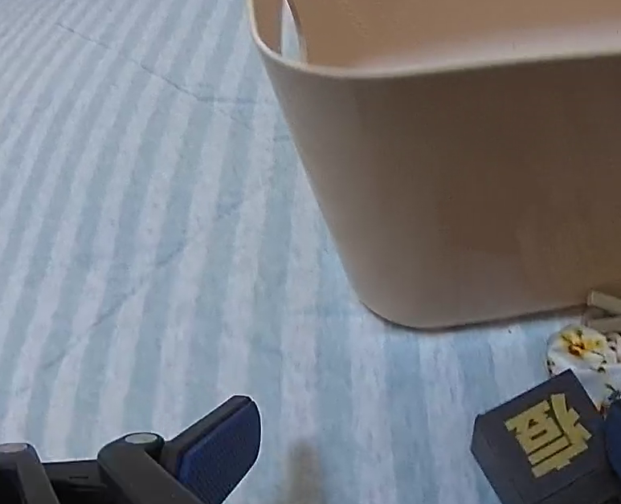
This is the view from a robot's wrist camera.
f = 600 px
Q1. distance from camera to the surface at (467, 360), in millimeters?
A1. 197 mm

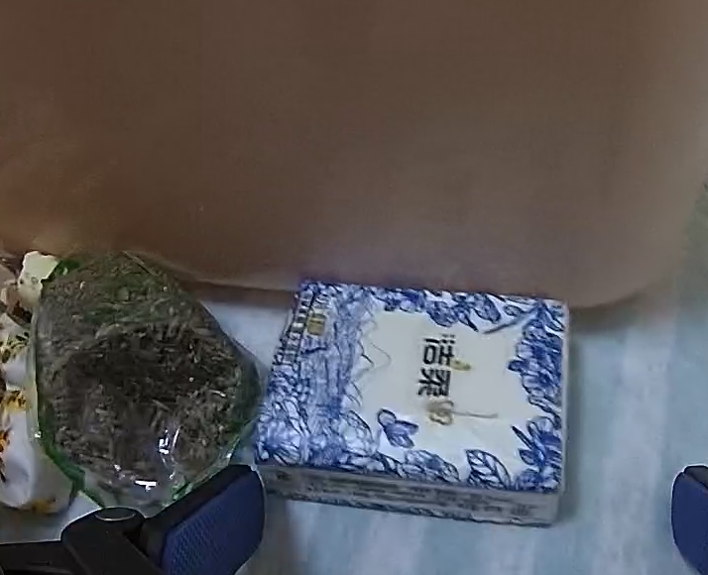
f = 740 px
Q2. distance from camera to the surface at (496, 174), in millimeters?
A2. 136 mm

